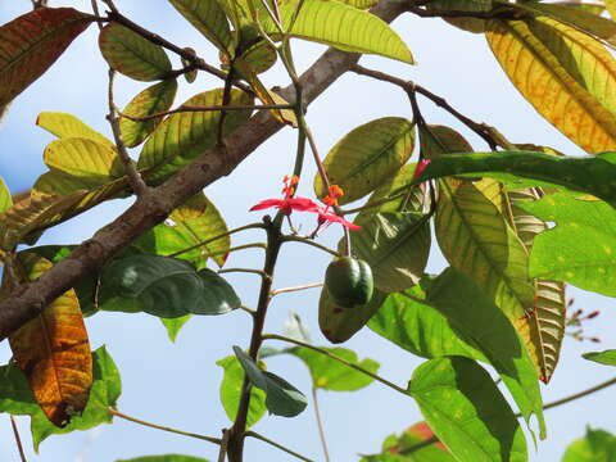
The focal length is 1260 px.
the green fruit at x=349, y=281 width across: 0.8 inches
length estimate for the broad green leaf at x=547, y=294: 3.8 inches
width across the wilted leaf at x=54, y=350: 1.3 inches
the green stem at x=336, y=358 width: 0.1 inches
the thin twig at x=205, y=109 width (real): 0.1 inches
